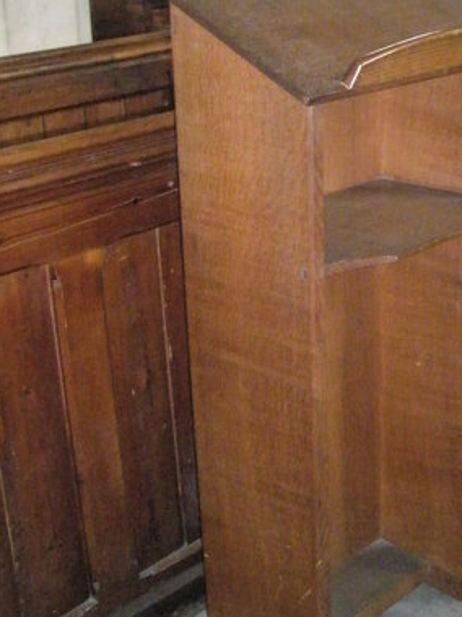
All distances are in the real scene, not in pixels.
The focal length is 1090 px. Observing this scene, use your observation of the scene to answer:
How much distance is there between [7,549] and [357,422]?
2.27 feet

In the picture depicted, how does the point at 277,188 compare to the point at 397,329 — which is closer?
the point at 277,188

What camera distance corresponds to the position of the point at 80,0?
218 cm

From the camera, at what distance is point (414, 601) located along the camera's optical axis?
2143 millimetres

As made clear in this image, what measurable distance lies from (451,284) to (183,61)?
66cm

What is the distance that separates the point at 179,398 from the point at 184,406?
24mm

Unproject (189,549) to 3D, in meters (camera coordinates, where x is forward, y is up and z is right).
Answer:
(2.18, -0.48, -0.08)

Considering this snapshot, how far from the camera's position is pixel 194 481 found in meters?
2.16

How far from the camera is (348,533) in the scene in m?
2.15

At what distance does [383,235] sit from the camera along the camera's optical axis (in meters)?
1.68

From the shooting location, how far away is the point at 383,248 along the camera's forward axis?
1622 millimetres

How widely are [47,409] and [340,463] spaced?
1.91ft

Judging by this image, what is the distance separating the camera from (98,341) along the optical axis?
1.89 meters

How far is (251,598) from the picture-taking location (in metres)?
1.84

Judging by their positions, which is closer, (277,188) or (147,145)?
(277,188)

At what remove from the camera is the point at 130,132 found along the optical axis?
6.04 feet

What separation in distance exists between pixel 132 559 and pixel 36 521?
10.3 inches

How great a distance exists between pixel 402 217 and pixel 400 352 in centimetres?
39

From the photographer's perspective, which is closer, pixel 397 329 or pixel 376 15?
pixel 376 15

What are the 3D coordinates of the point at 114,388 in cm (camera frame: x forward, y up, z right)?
(195, -14, -21)

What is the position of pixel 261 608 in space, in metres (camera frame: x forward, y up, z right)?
(1.83, -0.50, 0.05)
